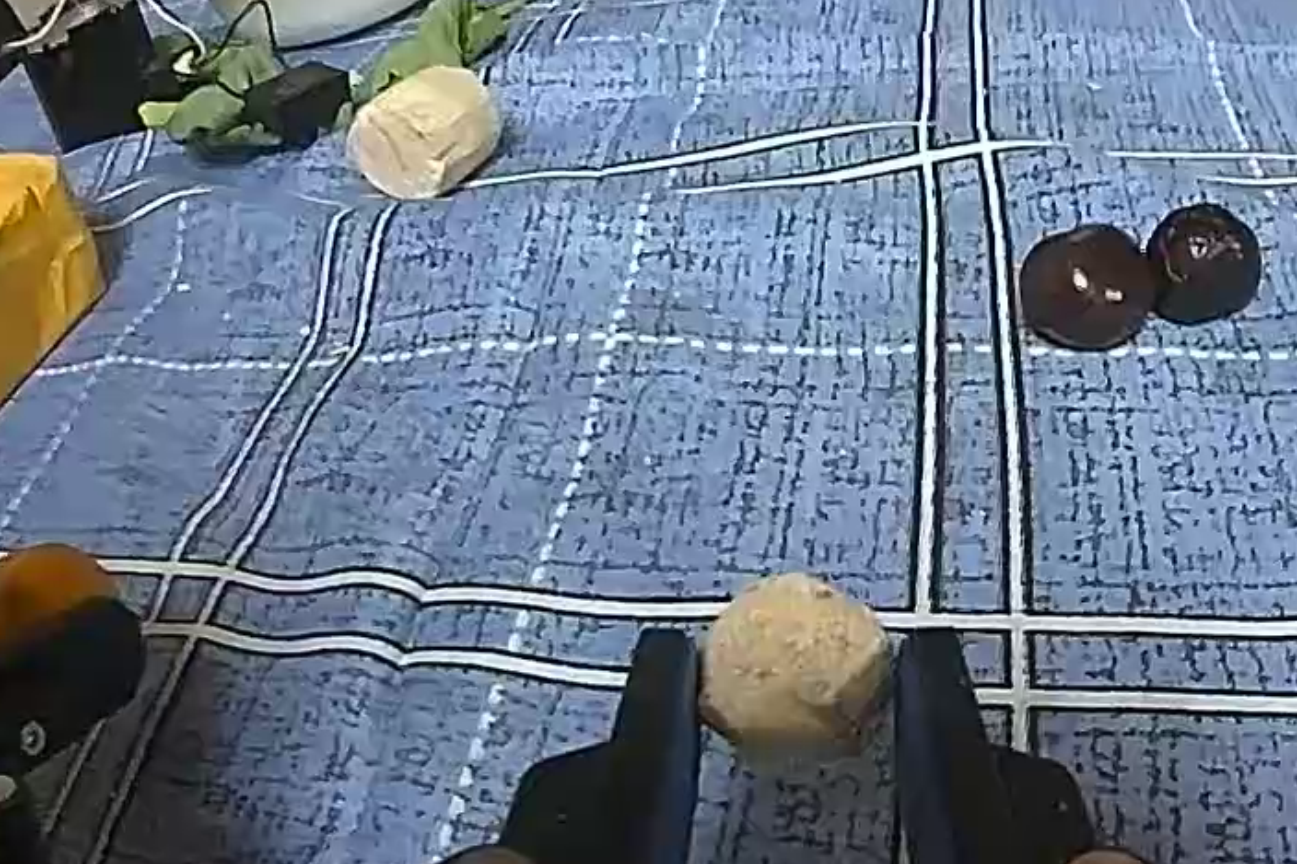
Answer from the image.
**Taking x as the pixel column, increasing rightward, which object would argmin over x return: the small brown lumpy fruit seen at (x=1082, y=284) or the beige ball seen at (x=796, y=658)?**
The beige ball.

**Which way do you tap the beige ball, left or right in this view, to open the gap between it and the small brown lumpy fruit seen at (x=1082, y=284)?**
Left.

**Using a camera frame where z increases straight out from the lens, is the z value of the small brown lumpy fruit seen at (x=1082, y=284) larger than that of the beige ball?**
Yes.

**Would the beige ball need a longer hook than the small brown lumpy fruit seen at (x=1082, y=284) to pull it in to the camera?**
No.

